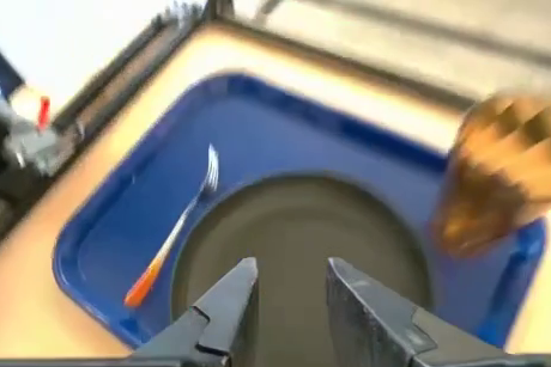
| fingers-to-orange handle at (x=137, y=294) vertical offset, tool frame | Down: 182 mm |
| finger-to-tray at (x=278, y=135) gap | 423 mm |
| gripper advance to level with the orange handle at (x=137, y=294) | 281 mm |
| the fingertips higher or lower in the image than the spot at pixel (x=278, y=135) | Lower |
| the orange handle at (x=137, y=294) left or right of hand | Left |
